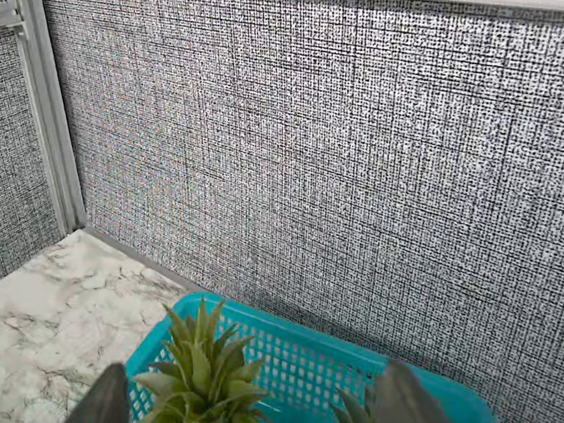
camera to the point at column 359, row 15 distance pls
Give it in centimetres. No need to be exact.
Somewhere near 44 centimeters.
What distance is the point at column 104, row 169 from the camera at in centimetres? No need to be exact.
Around 82 centimeters.
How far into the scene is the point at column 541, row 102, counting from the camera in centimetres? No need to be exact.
That's 40 centimeters.
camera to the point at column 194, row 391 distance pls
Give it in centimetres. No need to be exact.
Close to 36 centimeters.
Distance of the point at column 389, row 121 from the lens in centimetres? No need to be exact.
Looks like 48 centimeters.
